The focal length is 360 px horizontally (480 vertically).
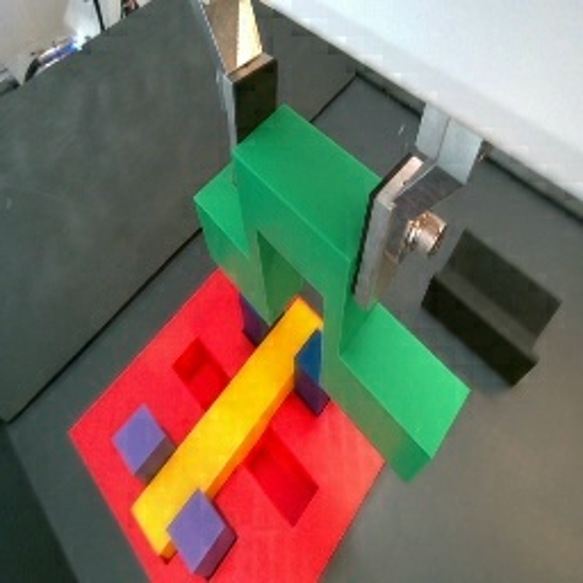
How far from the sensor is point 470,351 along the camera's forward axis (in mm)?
414

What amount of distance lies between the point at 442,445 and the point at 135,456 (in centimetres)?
29.9

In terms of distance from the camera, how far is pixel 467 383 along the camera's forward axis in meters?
0.399

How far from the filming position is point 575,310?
431 mm

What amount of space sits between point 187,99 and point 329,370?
0.380m

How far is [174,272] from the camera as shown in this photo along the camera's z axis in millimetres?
470

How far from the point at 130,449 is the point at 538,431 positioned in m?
0.401

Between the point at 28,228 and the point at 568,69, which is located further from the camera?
the point at 28,228

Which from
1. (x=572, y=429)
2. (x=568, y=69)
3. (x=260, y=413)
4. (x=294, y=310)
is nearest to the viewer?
(x=568, y=69)

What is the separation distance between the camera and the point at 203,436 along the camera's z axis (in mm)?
302

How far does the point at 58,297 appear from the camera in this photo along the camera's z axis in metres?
0.405

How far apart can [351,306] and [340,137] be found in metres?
0.454

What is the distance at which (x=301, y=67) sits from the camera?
1.833ft

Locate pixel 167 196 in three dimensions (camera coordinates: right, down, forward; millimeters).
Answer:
(-152, -95, 463)

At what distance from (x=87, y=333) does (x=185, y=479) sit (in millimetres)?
221

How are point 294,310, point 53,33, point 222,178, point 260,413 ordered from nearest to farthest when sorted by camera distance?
point 222,178 < point 260,413 < point 294,310 < point 53,33

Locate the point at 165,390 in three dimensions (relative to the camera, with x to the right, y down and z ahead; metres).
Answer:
(-0.117, 0.071, 0.348)

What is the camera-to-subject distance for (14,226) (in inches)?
14.91

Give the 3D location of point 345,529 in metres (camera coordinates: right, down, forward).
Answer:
(0.050, 0.147, 0.295)

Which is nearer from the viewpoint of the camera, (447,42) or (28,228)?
(447,42)

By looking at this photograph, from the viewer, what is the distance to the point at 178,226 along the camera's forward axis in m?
0.474

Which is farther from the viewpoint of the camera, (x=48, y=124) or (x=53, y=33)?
(x=53, y=33)

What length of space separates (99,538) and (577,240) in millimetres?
633
